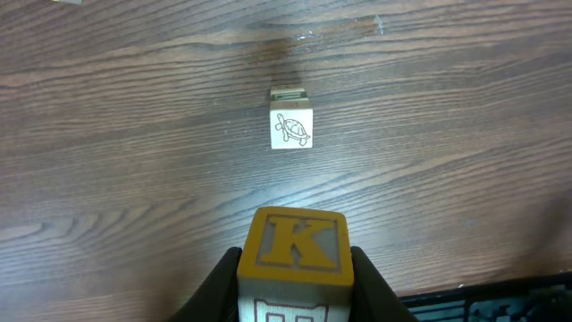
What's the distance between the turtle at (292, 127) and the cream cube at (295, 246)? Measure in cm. I'd say 13.3 cm.
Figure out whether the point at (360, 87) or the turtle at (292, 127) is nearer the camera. Looks like the turtle at (292, 127).
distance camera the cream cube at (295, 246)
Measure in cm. Somewhere near 8.3 cm.
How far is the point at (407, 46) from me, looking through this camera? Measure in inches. The point at (407, 46) sits about 10.7 in away.
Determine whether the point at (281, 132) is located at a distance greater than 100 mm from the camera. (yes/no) yes
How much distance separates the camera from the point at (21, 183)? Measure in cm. That's 31.4 cm.
